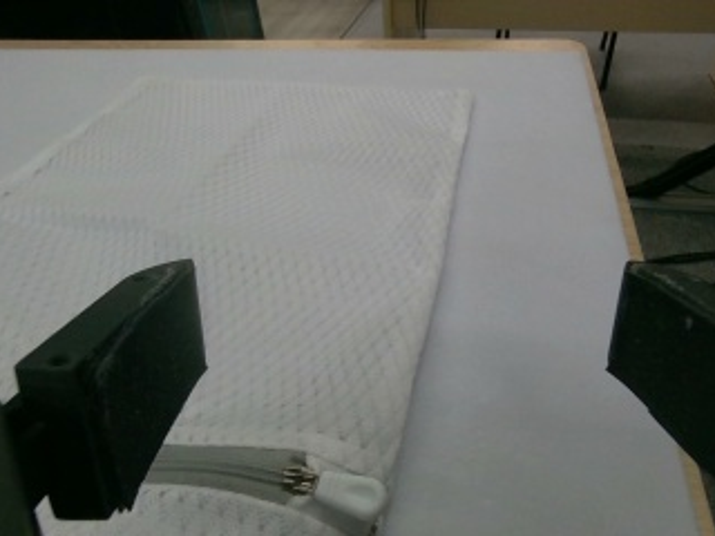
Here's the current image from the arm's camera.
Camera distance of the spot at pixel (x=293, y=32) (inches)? 87.8 in.
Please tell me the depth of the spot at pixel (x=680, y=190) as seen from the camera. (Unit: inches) 52.1 in.
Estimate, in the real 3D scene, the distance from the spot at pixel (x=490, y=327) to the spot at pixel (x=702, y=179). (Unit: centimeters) 150.2 cm.
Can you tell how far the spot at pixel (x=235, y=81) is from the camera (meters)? 0.414 m.
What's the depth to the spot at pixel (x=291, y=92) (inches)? 15.3 in.
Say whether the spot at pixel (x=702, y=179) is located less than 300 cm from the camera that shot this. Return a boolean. True
